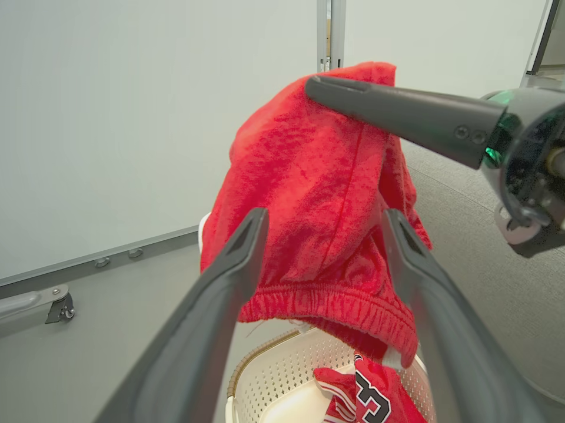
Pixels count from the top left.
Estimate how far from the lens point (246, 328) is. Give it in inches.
26.2 inches.
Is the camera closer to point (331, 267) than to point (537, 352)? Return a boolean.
True
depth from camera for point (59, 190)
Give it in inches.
27.5 inches.
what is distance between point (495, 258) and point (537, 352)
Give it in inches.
5.9 inches.
